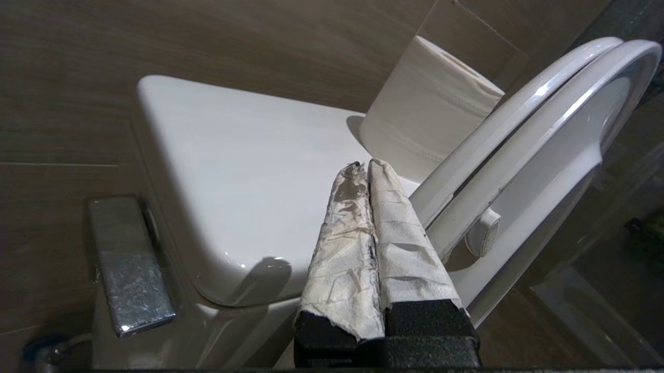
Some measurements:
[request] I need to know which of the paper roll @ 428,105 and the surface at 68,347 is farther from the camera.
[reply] The surface at 68,347.
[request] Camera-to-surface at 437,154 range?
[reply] Around 0.301 m.
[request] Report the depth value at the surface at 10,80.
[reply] Around 0.280 m.
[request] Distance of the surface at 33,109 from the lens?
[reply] Around 0.301 m.
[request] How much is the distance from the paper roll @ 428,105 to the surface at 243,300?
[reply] Around 0.205 m.
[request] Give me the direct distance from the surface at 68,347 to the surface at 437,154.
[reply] Around 0.621 m.
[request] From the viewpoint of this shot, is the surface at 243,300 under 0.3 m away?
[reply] Yes.
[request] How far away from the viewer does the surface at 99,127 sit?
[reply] Around 0.343 m.
